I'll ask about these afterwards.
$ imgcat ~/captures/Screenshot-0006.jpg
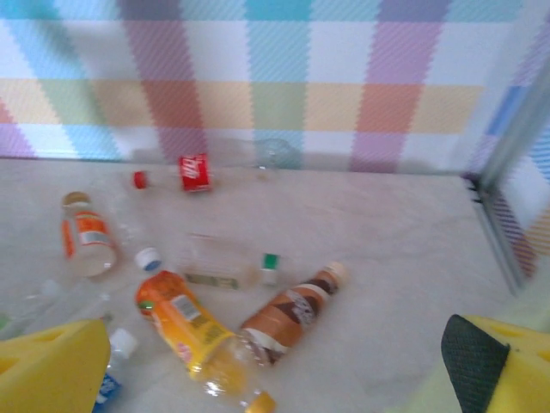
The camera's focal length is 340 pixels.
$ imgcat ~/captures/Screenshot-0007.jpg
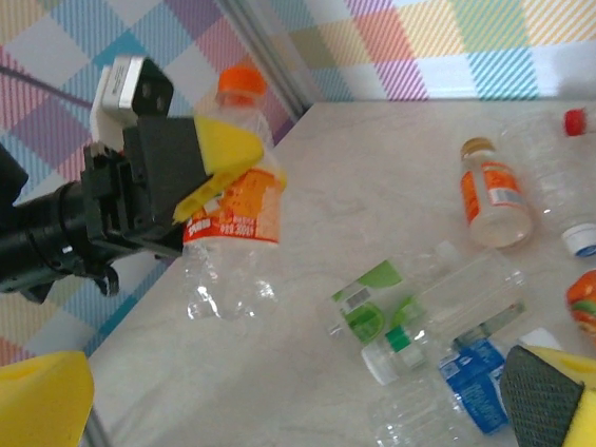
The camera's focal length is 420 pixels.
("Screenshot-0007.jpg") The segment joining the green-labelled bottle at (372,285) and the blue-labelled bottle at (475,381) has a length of 0.141 metres.
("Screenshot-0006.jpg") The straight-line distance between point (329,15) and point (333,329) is 0.409 metres.
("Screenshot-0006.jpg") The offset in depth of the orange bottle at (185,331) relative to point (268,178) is -0.248 metres.
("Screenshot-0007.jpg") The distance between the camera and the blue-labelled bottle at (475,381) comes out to 0.319 metres.
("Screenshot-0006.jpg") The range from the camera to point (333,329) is 0.427 metres.
